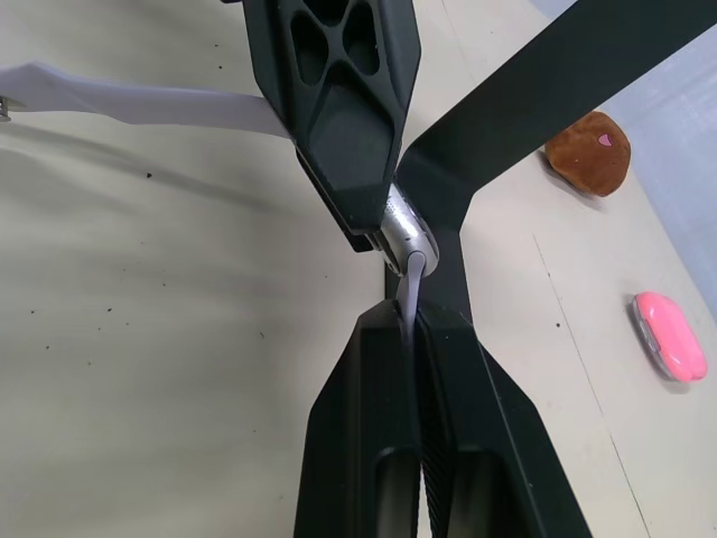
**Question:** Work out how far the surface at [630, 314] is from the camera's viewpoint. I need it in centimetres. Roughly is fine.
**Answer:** It's about 37 cm away.

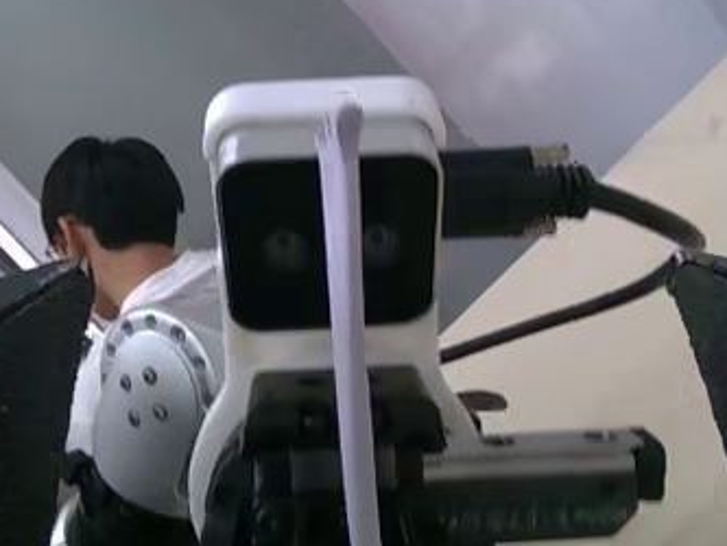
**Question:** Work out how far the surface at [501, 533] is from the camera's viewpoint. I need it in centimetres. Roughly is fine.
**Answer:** It's about 16 cm away.

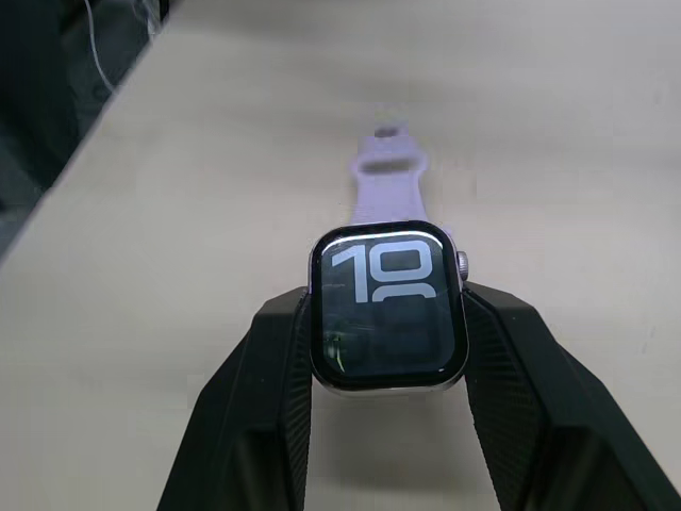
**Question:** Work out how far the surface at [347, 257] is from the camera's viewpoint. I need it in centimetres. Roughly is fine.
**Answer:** It's about 10 cm away.

